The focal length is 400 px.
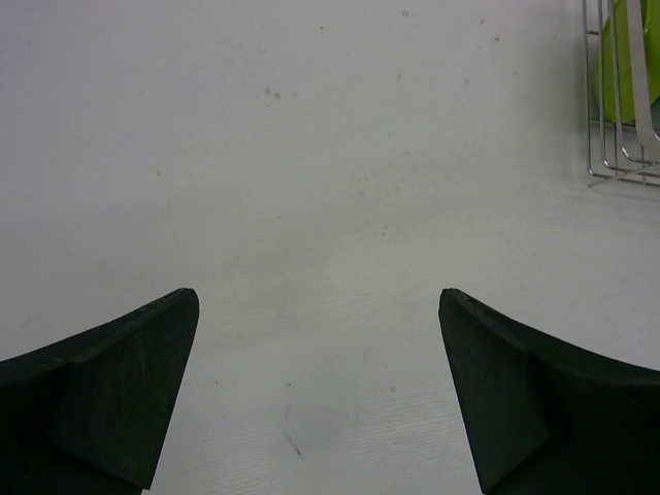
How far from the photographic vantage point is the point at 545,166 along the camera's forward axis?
1.389 feet

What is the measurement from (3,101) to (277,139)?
0.27m

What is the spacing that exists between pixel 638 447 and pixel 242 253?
346mm

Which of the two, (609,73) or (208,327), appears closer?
(208,327)

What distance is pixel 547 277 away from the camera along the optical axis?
395 millimetres

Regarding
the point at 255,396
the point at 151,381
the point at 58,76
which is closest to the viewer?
the point at 151,381

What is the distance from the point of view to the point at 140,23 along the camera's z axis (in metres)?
0.42

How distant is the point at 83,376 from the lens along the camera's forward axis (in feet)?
0.27

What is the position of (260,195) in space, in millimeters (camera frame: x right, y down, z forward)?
(-70, -56, 392)

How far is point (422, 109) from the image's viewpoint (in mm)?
428

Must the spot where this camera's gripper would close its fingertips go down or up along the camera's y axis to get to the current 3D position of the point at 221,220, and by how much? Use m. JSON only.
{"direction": "up", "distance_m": 0.048}

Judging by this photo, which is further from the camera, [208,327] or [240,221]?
[240,221]

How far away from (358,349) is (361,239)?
4.04 inches

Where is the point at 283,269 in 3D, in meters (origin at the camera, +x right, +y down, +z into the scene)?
(-0.046, 0.016, 0.377)

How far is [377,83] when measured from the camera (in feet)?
1.41

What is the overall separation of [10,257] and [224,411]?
9.42 inches

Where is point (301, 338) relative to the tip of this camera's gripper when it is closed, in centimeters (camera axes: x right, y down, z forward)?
(-2.2, 6.1, 21.4)

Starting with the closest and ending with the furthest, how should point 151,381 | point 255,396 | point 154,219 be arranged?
point 151,381 → point 255,396 → point 154,219

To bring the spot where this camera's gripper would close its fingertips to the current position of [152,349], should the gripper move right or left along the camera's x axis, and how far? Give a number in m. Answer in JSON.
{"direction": "left", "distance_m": 0.045}

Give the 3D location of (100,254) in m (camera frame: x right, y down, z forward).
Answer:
(-0.214, 0.001, 0.367)

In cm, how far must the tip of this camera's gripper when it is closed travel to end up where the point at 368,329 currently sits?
23.1

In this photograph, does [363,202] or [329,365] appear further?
[363,202]

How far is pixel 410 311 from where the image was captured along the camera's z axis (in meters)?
0.38

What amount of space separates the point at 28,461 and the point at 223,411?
0.973 ft

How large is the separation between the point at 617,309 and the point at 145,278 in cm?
45.3

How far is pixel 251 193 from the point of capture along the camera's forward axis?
392 millimetres

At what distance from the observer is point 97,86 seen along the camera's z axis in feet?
1.33
